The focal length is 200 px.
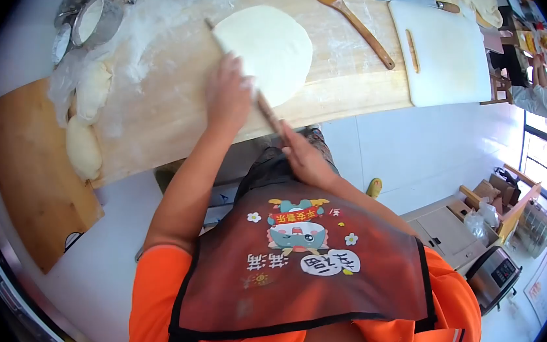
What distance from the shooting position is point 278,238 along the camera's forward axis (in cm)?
23.5

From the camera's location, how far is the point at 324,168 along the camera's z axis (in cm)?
37.7

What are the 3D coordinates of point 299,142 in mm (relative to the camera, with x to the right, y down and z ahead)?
(54, -58, 405)

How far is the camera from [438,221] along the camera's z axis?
111.8cm

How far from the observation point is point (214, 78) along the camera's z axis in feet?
1.164

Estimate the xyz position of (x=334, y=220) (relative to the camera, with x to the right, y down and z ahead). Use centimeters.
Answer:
(8.1, 6.5, 25.3)

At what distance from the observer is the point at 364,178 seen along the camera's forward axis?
133.6 cm

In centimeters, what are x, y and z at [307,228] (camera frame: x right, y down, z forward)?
(4.4, 7.4, 25.2)

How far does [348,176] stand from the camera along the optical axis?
4.507ft

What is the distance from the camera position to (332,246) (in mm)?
227

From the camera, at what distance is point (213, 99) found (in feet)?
1.153

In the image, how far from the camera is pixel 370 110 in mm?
421
